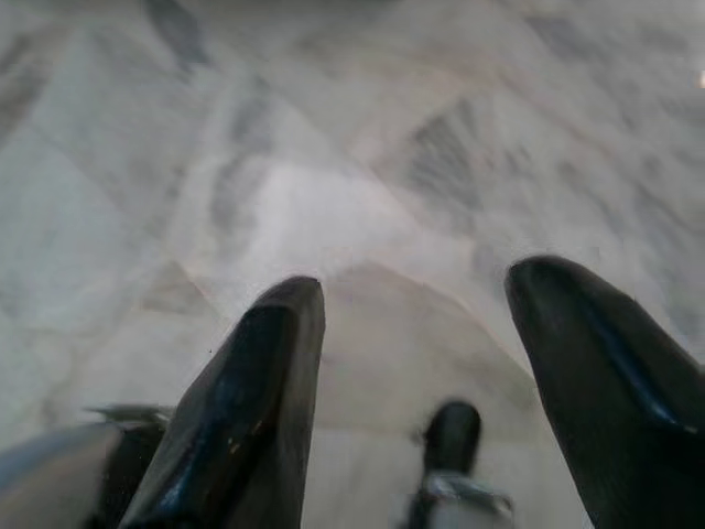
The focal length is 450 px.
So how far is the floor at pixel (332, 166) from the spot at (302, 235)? 12.2 cm
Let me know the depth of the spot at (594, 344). 6.7 cm
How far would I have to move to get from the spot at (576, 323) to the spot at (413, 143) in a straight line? 65.5 cm
